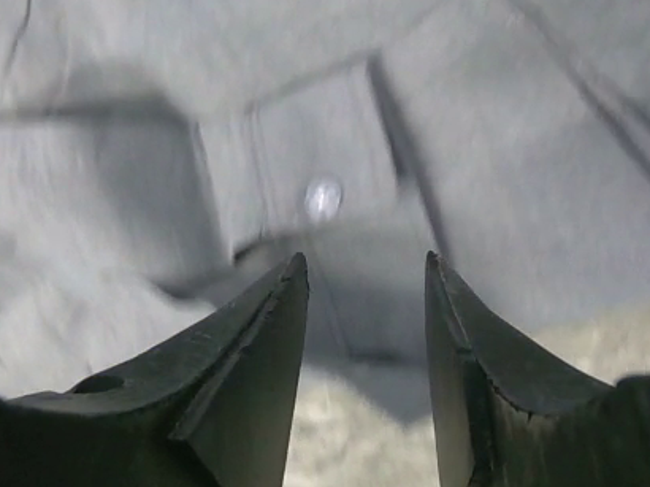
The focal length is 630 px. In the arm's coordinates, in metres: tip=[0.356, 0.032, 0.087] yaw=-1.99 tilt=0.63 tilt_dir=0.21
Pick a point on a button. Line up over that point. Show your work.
Button: pixel (324, 197)
Going straight down, the gripper lands at: (453, 179)
Gap right in the image ≈ -0.049 m
Gap up in the image ≈ -0.013 m
Image right, in the arm's axes = (cos(yaw), sin(yaw)) = (cos(-1.99), sin(-1.99)) = (-0.407, -0.913)
Image up, in the arm's axes = (-sin(yaw), cos(yaw)) = (0.913, -0.407)
Move = gap right · image right + gap up · image up = -0.049 · (-0.407, -0.913) + (-0.013) · (0.913, -0.407) = (0.008, 0.050) m
Target = tip + move = (0.356, 0.032) + (0.008, 0.050) = (0.364, 0.082) m
Length of the move = √(0.008² + 0.050²) = 0.051 m
Lined up to begin with (within 0.02 m)? 0.051 ≥ 0.02, so no
